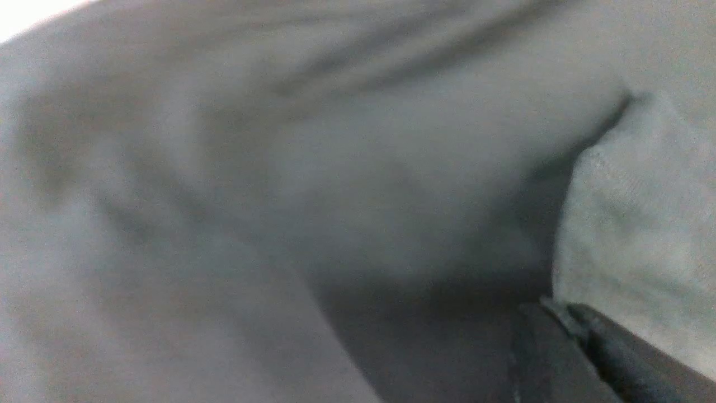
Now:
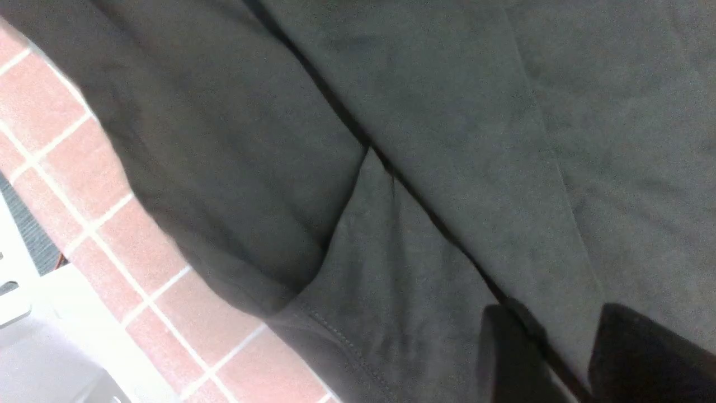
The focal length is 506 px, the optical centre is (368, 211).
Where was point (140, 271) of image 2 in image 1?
out of view
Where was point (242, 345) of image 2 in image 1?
out of view
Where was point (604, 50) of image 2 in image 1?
out of view
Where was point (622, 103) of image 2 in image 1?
out of view
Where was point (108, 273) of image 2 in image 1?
out of view
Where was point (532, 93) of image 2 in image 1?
out of view
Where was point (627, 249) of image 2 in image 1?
out of view
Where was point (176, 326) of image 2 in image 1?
out of view
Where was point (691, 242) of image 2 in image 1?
out of view
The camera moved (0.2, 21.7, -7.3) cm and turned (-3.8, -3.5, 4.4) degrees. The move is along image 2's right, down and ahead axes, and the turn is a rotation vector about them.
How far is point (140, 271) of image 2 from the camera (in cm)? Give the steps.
Match in image 1: out of view, so can't triangulate
Depth ≈ 25.5 cm
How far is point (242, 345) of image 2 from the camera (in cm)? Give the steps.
Match in image 1: out of view, so can't triangulate
Depth ≈ 25.4 cm
